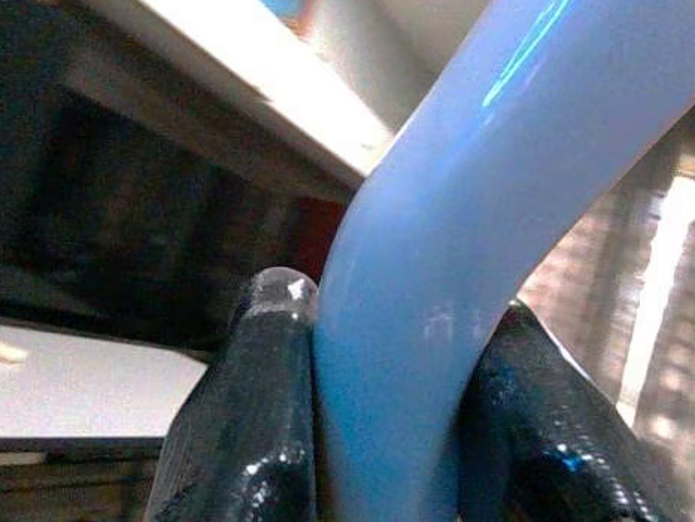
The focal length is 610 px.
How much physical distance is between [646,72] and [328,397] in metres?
0.05

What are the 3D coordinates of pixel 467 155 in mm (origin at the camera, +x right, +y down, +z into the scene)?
(12, -11, 63)

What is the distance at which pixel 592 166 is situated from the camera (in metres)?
0.06

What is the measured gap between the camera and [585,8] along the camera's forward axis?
0.06 m

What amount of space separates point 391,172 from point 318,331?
0.067 ft

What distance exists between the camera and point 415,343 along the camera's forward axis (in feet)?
0.22

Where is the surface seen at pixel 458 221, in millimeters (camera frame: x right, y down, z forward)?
(11, -4, 63)

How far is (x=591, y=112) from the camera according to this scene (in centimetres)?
6.2

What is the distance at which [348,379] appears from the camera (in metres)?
0.07

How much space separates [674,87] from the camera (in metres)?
0.06

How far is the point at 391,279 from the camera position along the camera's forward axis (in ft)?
0.21

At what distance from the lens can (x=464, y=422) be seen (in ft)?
0.23

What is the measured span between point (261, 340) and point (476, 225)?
0.03m

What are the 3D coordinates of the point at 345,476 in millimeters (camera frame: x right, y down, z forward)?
(0, 25, 71)

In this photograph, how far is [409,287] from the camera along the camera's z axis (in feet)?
0.21

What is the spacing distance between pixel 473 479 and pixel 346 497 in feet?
0.05
